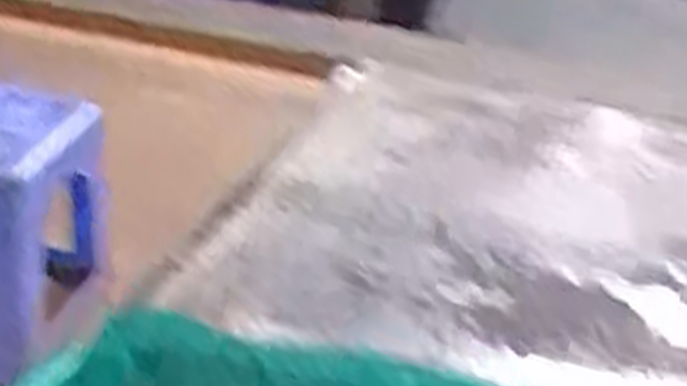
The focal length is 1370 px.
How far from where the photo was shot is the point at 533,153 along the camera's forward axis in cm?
163.5

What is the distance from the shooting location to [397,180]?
1.472 metres

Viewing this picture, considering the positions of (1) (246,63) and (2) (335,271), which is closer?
(2) (335,271)

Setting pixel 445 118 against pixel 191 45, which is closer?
pixel 445 118

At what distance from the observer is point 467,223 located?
140.0 centimetres

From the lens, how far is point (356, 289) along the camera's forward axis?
124.7cm

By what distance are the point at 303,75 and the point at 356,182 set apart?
601 millimetres

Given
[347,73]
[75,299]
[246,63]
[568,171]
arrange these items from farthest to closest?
[246,63] → [347,73] → [568,171] → [75,299]

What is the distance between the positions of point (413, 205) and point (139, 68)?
1.020 metres

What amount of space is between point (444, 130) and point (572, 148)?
0.156m

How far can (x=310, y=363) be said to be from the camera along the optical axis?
0.748 meters

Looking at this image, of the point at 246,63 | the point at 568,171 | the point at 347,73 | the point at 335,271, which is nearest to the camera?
the point at 335,271

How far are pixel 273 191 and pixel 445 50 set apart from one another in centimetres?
78.3

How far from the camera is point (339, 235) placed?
1315 mm

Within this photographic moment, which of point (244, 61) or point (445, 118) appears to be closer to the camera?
point (445, 118)

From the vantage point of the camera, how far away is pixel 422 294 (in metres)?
1.227

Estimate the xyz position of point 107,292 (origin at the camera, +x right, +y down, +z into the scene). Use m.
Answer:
(-0.257, 0.109, 1.487)

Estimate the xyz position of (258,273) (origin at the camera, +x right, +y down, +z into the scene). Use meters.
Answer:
(-0.080, 0.076, 1.292)

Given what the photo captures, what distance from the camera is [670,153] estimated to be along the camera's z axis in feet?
5.317

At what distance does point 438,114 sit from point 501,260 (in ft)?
1.289

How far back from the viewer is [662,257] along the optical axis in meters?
1.344

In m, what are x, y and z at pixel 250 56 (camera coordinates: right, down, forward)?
(-0.151, -0.222, 2.209)

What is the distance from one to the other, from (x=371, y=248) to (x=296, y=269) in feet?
0.241
